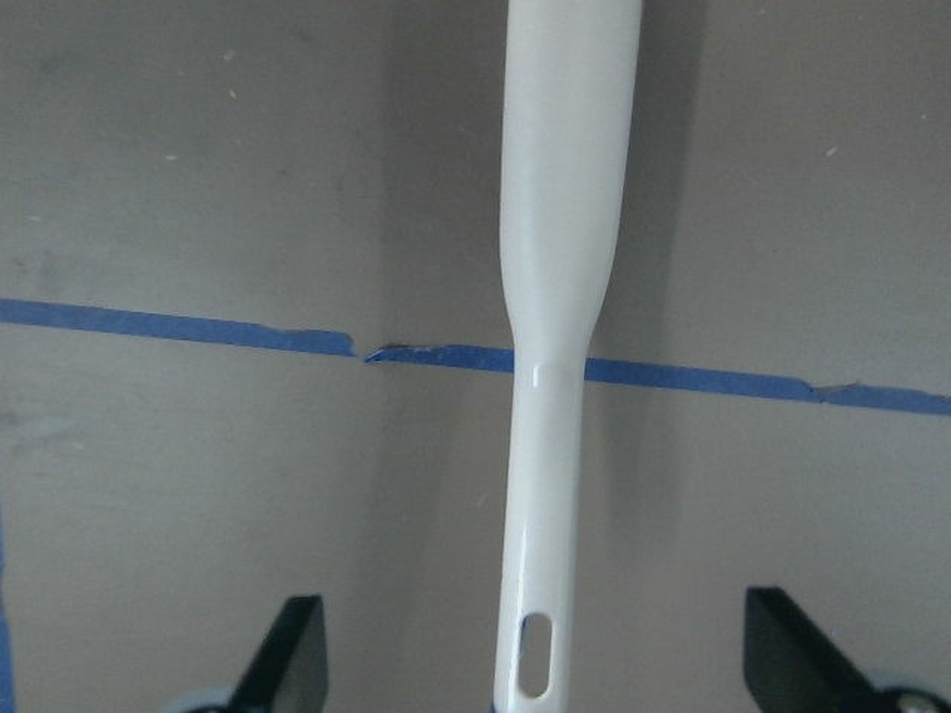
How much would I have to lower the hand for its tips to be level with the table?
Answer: I'd estimate 5.2 inches.
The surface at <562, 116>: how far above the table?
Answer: It's 1.9 inches up.
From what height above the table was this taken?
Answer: The camera is at 10.6 inches.
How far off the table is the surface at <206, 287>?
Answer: Its height is 0.0 inches.
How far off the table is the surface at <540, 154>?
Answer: Its height is 2.0 inches.
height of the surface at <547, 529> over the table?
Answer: It's 2.9 inches up.
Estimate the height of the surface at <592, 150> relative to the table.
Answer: Its height is 1.9 inches.
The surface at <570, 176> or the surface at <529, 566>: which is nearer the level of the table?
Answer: It's the surface at <570, 176>.
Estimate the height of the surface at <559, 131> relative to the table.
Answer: Its height is 2.0 inches.
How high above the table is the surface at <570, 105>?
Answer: It's 1.9 inches up.
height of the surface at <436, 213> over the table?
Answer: Its height is 0.0 inches.
